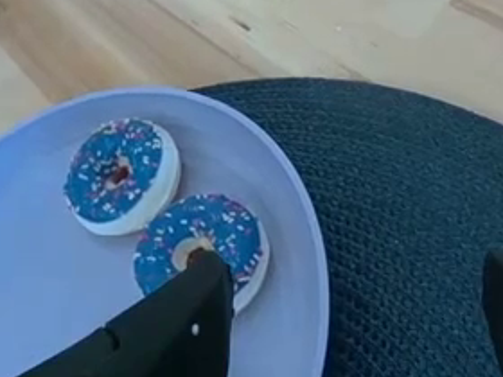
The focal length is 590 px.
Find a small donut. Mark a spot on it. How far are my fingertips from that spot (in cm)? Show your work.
Where the fingertips would meet: at (360, 272), depth ≈ 10.9 cm
Small donut: at (124, 176), depth ≈ 22.8 cm
Forward = object depth - fingertip depth = 22.8 - 10.9 = 11.9 cm
Right of the fingertips ≈ -8.0 cm
Down from the fingertips ≈ -1.7 cm
Straight-line distance = √(forward² + right² + down²) = √(11.9² + (-8.0)² + (-1.7)²) = 14.4 cm
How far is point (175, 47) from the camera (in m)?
0.290
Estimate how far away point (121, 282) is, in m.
0.223
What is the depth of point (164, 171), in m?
0.225
